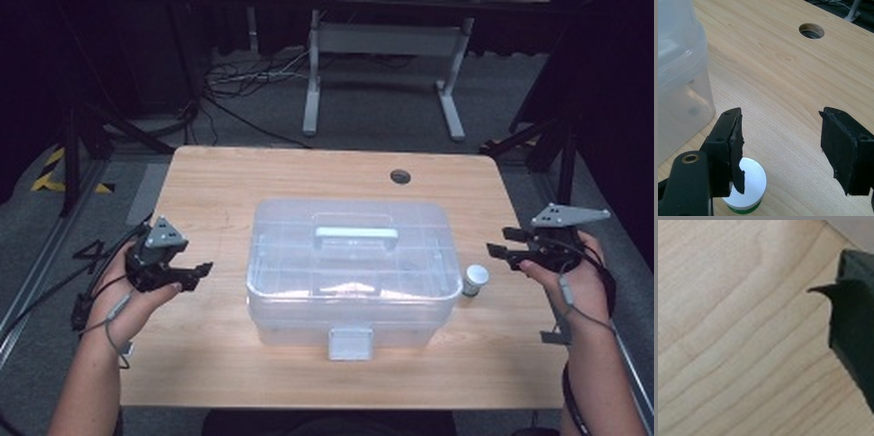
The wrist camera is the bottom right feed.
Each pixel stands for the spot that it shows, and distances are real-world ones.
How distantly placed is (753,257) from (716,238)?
0.02 meters

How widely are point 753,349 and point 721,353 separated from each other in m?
0.01

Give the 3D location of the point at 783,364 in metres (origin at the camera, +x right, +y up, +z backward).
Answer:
(0.006, -0.015, -0.208)

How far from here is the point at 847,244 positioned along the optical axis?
23.2cm

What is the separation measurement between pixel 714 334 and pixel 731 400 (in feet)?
0.10

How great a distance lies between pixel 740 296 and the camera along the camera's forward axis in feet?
0.72

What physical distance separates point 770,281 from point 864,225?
1.90 inches

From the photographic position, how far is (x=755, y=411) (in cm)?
20.0

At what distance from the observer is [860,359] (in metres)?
0.10

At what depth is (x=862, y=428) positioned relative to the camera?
0.660 feet

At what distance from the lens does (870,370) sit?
0.10 metres

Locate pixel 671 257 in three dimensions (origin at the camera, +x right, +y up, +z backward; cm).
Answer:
(-4.6, 3.5, -22.4)

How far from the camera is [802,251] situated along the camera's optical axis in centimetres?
22.9

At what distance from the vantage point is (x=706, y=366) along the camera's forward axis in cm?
20.5

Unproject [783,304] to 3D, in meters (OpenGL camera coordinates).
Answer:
(0.007, 0.011, -0.218)

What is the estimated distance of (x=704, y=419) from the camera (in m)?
0.20
